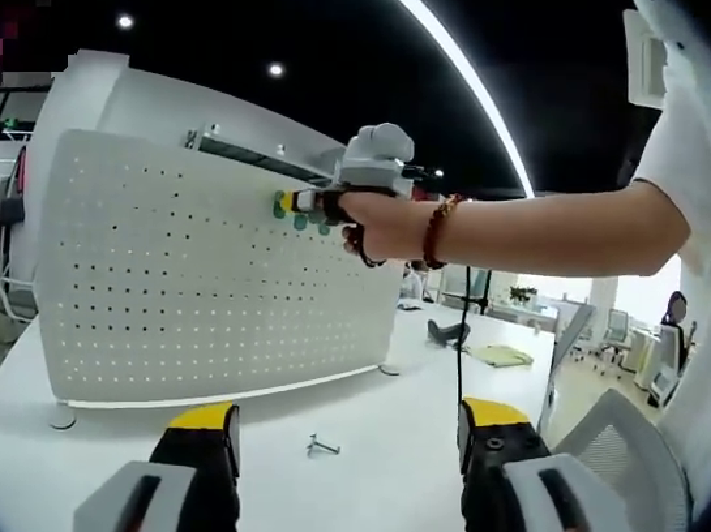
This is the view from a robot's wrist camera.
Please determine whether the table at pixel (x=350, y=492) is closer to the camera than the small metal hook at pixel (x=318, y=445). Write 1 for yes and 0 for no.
1
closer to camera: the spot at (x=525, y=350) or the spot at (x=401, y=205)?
spot at (x=401, y=205)
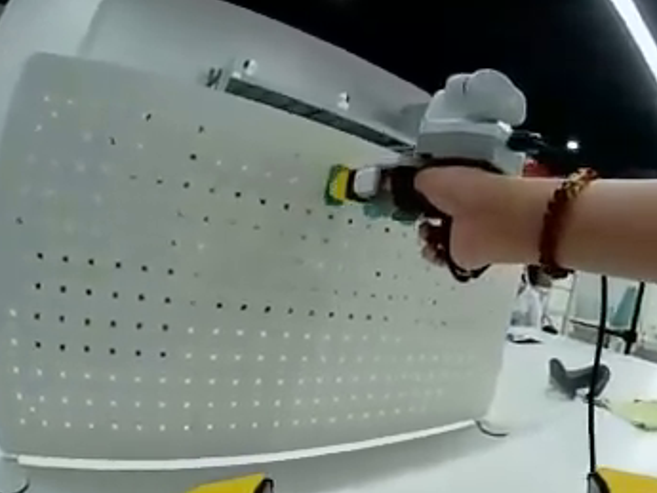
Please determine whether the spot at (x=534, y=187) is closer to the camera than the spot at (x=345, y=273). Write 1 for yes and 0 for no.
1
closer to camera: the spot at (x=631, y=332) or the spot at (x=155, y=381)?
spot at (x=155, y=381)
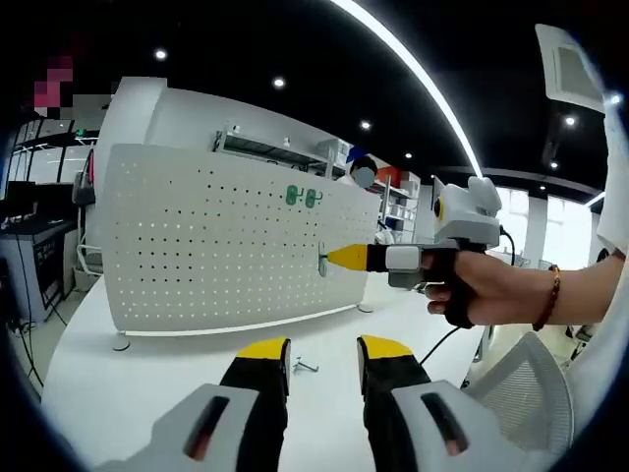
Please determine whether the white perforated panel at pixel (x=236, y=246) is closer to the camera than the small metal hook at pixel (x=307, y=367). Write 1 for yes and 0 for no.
0
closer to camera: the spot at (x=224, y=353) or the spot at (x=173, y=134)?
spot at (x=224, y=353)
